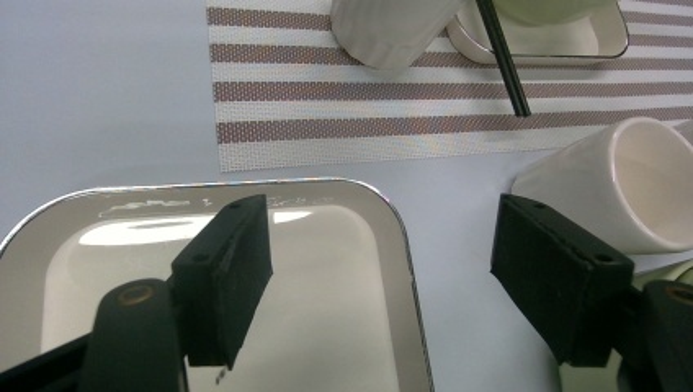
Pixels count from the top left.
(1) What's the camera depth reading for the point at (193, 191)? Roughly is fine. Tell me briefly.
Solution: It's about 14 cm away.
(2) which is nearer, the point at (458, 103) or the point at (46, 69)
Tell me briefly.
Solution: That's the point at (46, 69).
(3) The point at (174, 95) and the point at (322, 41): which is further from the camera? Tell me briefly.
Solution: The farther one is the point at (322, 41).
(4) Tell me the distance from the camera to the point at (455, 131). Roughly is fine. Tell me briefly.
Solution: It's roughly 22 cm from the lens.
